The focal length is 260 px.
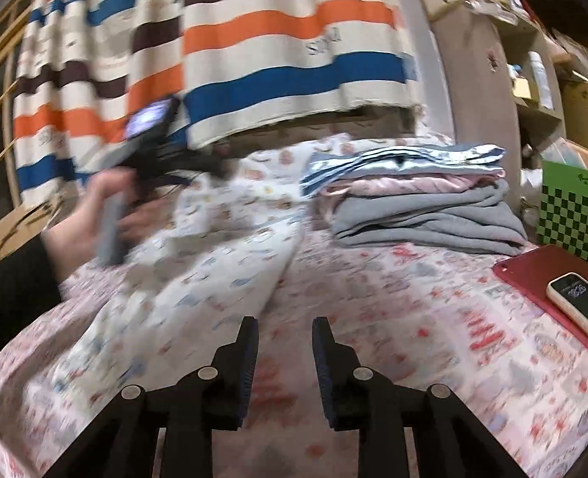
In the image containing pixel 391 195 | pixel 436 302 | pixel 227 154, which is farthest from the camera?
pixel 227 154

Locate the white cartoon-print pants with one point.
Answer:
[201, 285]

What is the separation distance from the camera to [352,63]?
1.372 ft

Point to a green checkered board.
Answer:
(580, 213)

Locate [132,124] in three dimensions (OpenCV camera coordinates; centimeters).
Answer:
(-19.3, -14.3, 24.9)

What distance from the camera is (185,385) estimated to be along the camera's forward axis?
6.3cm

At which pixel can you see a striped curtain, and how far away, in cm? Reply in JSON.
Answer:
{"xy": [243, 57], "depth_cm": 39.2}

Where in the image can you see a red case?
(538, 277)

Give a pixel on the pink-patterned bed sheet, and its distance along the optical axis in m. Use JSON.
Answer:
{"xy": [433, 331], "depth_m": 0.173}

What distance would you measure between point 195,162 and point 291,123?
400mm

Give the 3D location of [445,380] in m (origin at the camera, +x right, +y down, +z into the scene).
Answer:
(0.103, 0.092, 0.132)

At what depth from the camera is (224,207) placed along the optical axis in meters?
0.538

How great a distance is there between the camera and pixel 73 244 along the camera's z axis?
0.190 m

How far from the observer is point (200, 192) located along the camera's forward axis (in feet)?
1.695

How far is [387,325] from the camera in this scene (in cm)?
19.2

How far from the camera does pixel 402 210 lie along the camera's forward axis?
0.321m

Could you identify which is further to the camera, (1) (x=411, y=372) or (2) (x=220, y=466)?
(1) (x=411, y=372)

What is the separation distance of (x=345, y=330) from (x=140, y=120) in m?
0.314

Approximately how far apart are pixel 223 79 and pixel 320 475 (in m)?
0.539

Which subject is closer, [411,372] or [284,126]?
[411,372]

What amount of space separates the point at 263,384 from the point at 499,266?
289 mm

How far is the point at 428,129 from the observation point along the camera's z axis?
54.7 cm
